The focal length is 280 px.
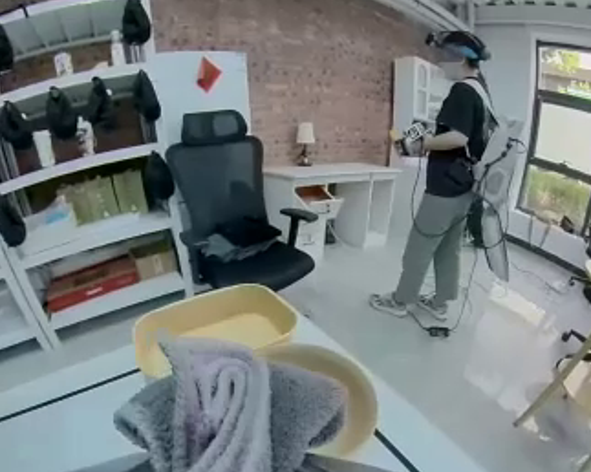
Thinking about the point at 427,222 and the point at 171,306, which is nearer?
the point at 171,306

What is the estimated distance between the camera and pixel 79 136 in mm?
1271

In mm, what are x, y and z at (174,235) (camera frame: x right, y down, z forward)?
(-746, -31, 1648)

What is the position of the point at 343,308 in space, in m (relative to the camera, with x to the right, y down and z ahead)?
(0.335, 0.478, 1.873)

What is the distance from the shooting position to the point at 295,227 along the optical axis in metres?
1.566

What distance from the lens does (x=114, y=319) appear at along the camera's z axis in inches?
61.55

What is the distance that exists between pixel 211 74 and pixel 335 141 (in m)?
1.747

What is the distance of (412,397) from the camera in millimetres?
1174

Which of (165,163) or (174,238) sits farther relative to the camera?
(174,238)

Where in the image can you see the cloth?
[220,439]

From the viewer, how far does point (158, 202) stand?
1798 mm

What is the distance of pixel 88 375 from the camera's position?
233mm

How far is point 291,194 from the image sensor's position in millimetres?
2266

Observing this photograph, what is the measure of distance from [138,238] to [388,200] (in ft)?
7.739

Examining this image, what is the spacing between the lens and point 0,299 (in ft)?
3.489

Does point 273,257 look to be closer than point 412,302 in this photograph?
Yes

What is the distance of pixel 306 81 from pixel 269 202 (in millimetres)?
1265

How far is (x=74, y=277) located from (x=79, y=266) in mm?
151
